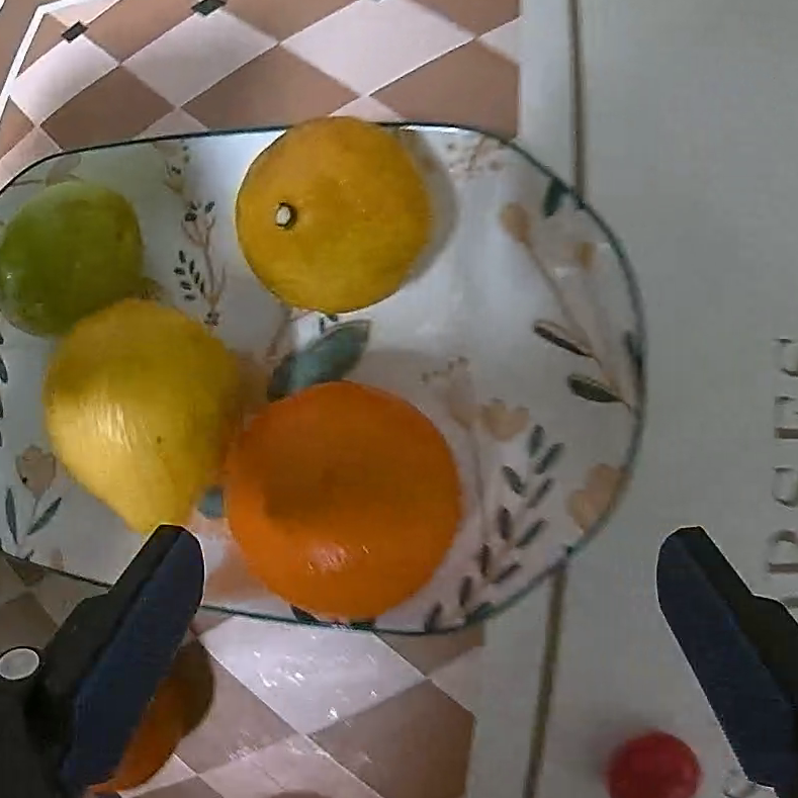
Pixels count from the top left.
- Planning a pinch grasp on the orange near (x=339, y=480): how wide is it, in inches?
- 2.4 in
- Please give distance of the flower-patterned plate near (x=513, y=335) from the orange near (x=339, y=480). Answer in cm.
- 7.9 cm
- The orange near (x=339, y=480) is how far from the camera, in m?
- 0.146 m
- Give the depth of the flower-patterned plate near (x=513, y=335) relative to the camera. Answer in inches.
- 7.8 in
